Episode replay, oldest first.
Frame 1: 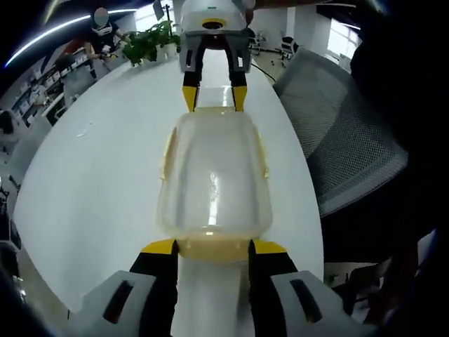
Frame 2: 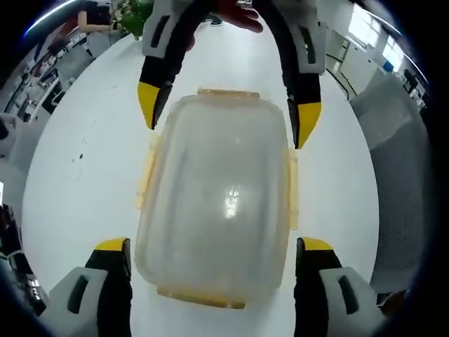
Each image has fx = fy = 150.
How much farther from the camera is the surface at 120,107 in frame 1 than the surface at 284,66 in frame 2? 28.4 cm.
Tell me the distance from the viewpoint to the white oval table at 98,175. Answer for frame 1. 22.6 cm.
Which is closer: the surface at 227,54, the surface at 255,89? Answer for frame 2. The surface at 255,89.
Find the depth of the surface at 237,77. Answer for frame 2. 24.4 cm.
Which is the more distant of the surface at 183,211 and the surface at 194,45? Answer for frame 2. The surface at 194,45.
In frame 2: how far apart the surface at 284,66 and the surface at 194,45 39.2 cm.
